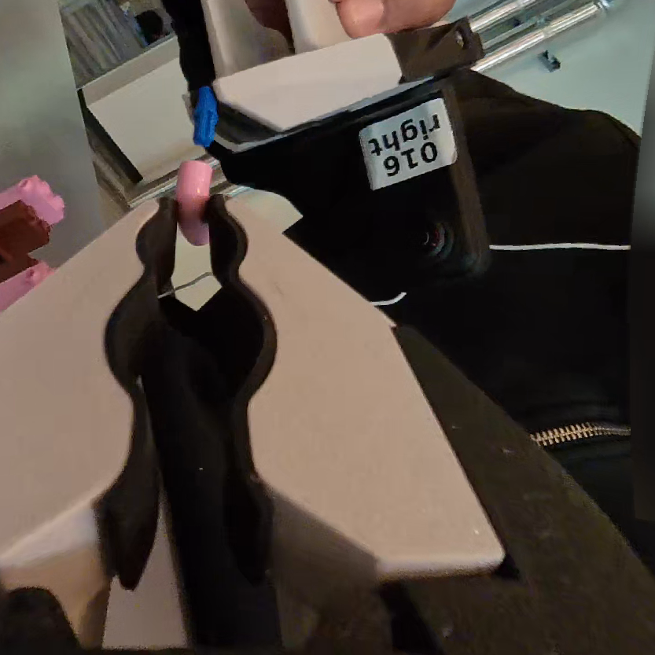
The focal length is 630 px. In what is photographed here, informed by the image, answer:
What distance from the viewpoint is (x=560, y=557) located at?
7.3cm

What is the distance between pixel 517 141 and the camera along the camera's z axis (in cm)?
41.8

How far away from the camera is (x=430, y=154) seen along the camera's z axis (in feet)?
0.93

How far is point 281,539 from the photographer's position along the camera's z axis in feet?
0.24

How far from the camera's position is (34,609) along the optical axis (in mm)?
58

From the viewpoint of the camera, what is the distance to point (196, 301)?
11.632 ft

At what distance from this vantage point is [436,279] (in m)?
0.28

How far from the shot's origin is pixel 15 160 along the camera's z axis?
0.29m
